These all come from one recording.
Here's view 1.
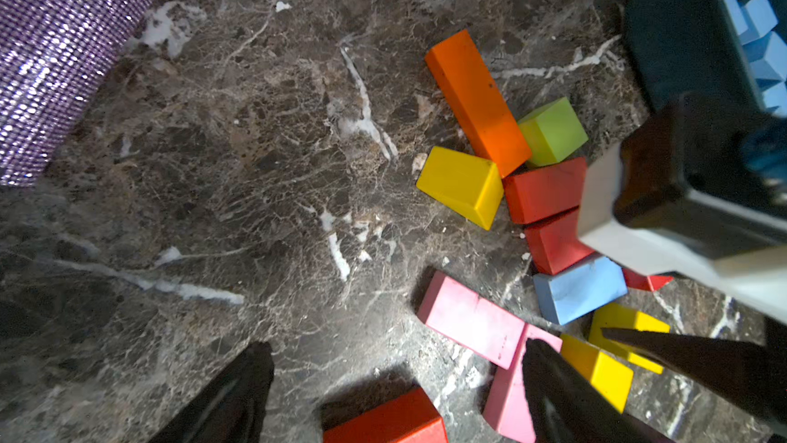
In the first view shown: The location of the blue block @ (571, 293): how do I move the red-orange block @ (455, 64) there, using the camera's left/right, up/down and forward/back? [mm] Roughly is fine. 74 to the right, 135 down, 4 forward
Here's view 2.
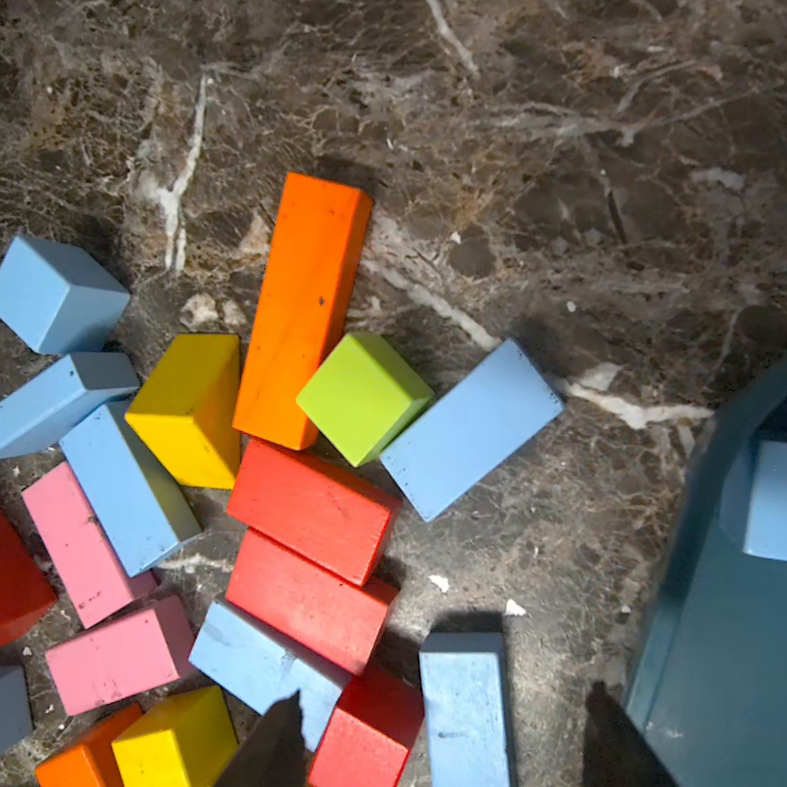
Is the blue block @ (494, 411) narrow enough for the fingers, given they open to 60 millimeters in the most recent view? Yes.
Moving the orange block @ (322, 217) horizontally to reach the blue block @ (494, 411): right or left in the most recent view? right
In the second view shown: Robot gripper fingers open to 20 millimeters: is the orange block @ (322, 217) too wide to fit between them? Yes.
